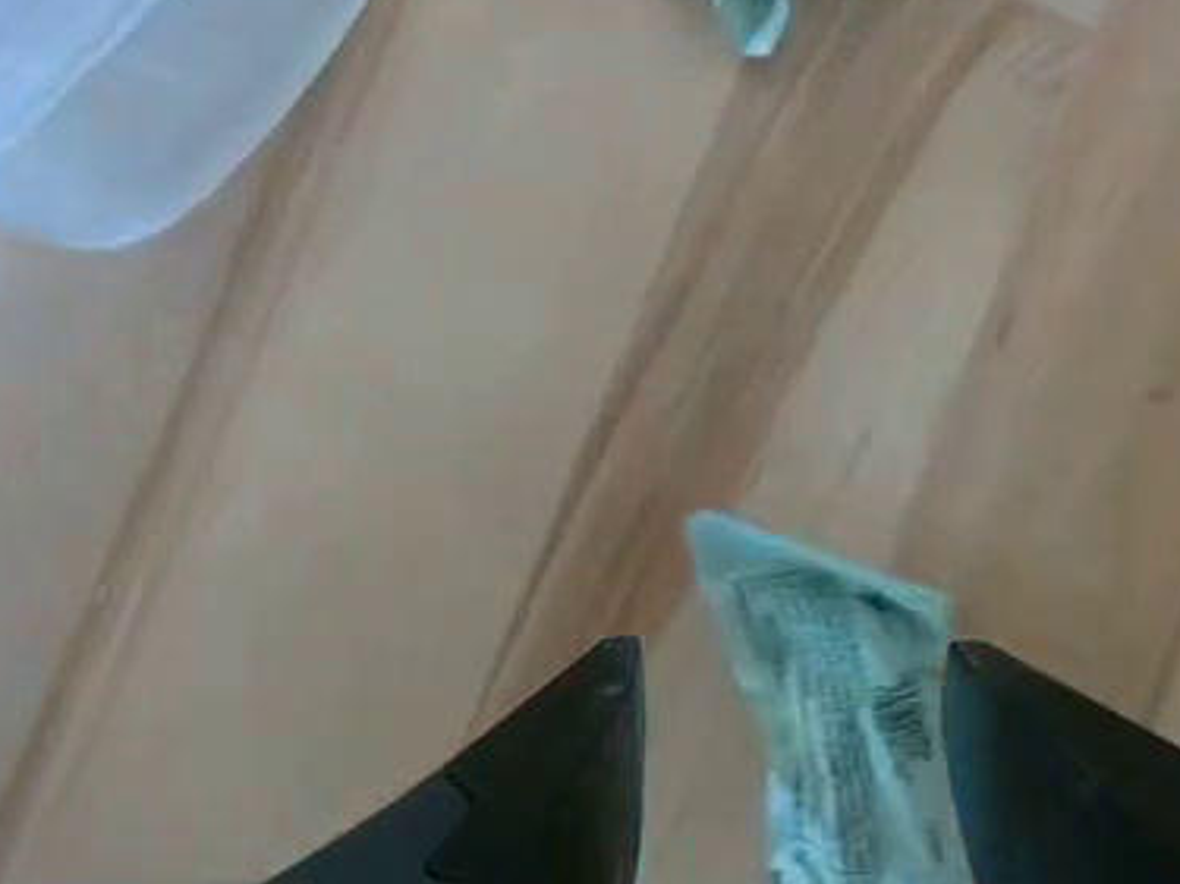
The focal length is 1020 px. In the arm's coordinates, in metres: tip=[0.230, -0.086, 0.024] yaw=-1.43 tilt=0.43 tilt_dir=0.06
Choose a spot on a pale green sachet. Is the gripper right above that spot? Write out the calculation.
Pale green sachet: at (832, 627)
Where the gripper would land: (776, 666)
Gap right in the image ≈ 0.007 m
Gap up in the image ≈ 0.005 m
Image right, in the arm's axes = (cos(yaw), sin(yaw)) = (cos(-1.43), sin(-1.43)) = (0.140, -0.990)
Image up, in the arm's axes = (-sin(yaw), cos(yaw)) = (0.990, 0.140)
Move = gap right × image right + gap up × image up = 0.007 × (0.140, -0.990) + 0.005 × (0.990, 0.140) = (0.006, -0.006) m
New position = tip + move = (0.230, -0.086) + (0.006, -0.006) = (0.236, -0.092) m
Length of the move = √(0.006² + (-0.006)²) = 0.008 m
Lined up (within 0.02 m)? 0.008 < 0.02, so yes
